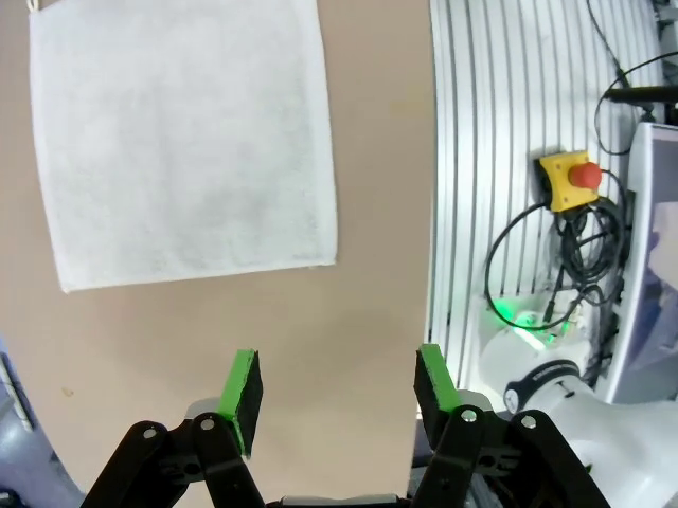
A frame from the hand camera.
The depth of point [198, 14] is 12.2 in.
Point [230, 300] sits 16.0 in from the camera.
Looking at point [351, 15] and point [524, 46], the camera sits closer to point [351, 15].
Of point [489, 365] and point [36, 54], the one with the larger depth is point [489, 365].
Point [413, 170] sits 14.8 in from the camera.
